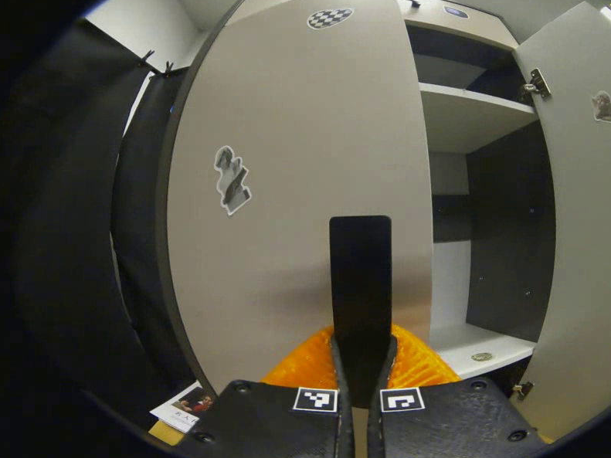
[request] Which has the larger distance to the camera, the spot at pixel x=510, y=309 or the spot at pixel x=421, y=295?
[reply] the spot at pixel x=510, y=309
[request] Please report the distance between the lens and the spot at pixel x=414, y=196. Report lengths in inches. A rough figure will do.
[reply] 8 in
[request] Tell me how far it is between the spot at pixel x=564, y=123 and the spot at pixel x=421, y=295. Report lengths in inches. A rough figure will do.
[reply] 12 in
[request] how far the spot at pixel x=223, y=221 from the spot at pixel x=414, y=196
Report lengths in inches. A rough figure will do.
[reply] 7 in
